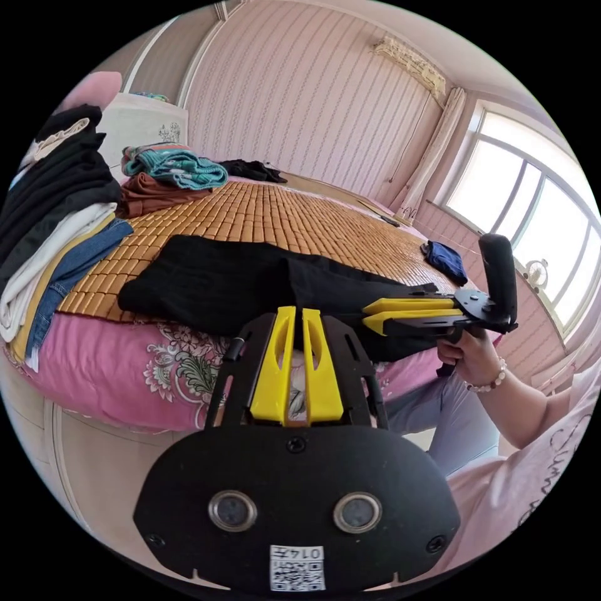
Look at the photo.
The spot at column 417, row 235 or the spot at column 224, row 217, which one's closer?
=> spot at column 224, row 217
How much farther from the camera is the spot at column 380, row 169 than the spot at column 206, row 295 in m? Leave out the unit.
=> 1.690
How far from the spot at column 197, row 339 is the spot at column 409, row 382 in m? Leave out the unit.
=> 0.370
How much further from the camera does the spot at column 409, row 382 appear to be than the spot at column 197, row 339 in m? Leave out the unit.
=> 0.092
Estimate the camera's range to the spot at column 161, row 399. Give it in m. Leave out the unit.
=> 0.149
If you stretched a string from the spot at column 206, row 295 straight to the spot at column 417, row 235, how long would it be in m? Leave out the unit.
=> 1.861
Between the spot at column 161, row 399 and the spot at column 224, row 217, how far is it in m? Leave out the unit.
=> 0.477
